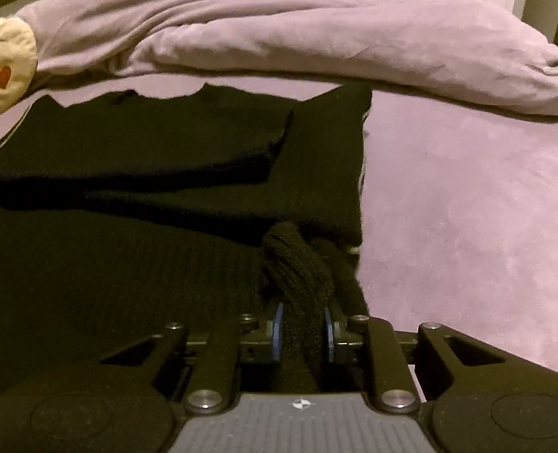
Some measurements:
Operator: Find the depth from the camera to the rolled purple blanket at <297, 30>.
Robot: Somewhere near 0.444 m.
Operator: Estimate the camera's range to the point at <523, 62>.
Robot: Roughly 0.350 m.
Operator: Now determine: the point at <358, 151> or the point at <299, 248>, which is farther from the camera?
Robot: The point at <358, 151>, I'd say.
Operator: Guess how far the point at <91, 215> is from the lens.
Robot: 0.260 m from the camera.
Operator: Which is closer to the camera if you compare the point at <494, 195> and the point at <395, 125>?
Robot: The closer one is the point at <494, 195>.
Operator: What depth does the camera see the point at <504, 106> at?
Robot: That's 0.386 m.
